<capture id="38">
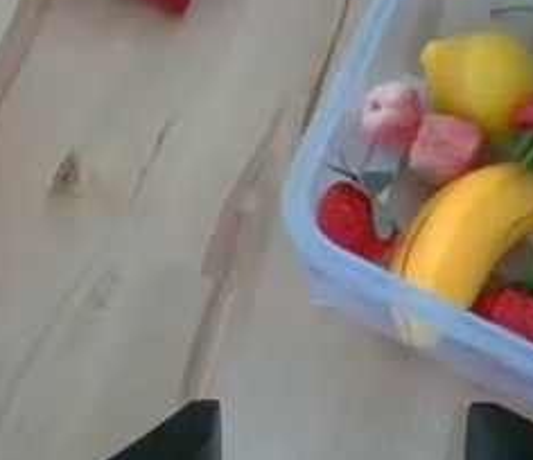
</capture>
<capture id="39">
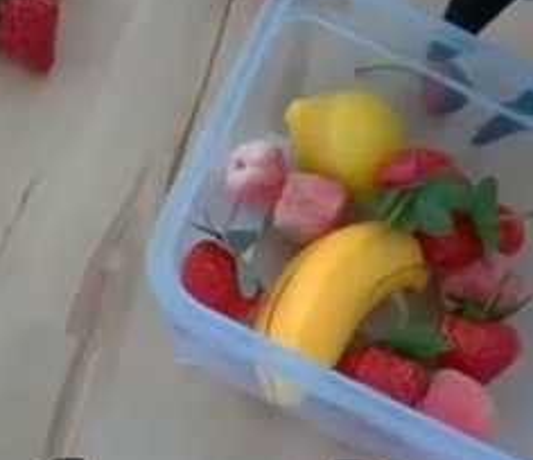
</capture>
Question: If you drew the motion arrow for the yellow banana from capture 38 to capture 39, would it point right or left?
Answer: left

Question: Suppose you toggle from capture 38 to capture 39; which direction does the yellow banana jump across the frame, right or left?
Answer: left

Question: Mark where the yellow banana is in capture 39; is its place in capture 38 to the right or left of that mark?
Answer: right

